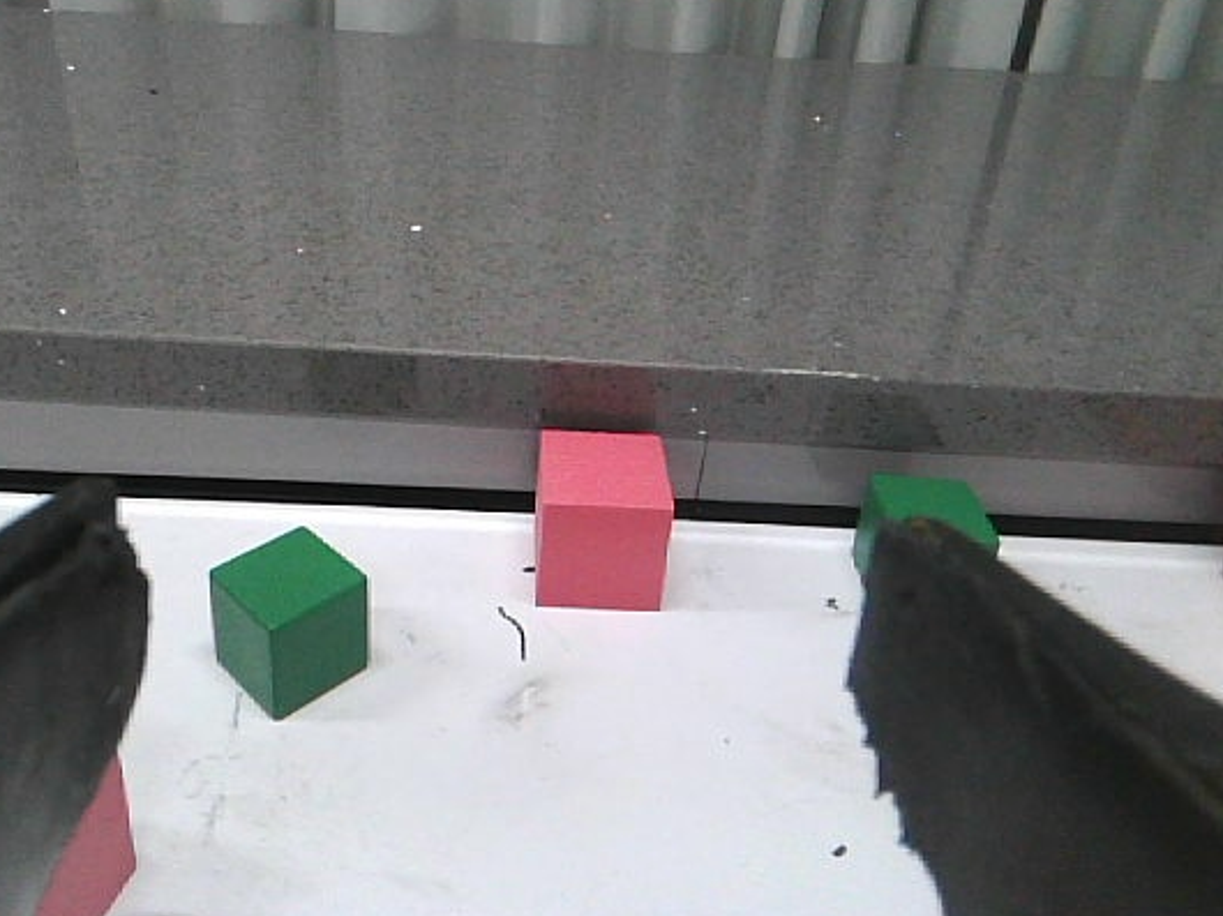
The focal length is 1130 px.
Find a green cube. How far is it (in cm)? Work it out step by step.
Location: (287, 617)
Edges: (220, 659), (366, 574)
Apparent size = sqrt((366 - 220)^2 + (659 - 574)^2) = 169 px
Actual size ≈ 7.2 cm
Distance from the camera = focal length * actual size / apparent size = 1130 * 7.2 / 169 = 48.1 cm
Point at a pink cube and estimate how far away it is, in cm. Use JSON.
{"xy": [601, 515], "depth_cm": 50.7}
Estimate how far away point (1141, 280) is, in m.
0.679
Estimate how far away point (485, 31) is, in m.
1.141
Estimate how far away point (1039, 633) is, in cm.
8.3
